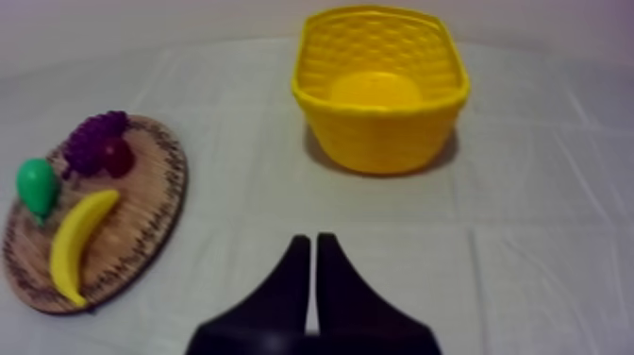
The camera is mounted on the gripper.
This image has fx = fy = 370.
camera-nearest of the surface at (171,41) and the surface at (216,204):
surface at (216,204)
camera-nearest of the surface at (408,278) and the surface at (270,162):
surface at (408,278)
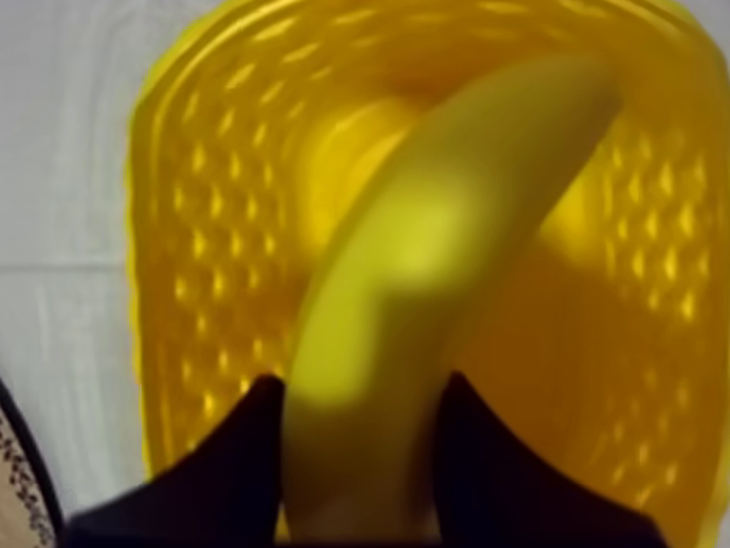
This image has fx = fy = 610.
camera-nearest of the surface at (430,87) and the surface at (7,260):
surface at (430,87)
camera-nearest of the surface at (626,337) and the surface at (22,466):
surface at (626,337)
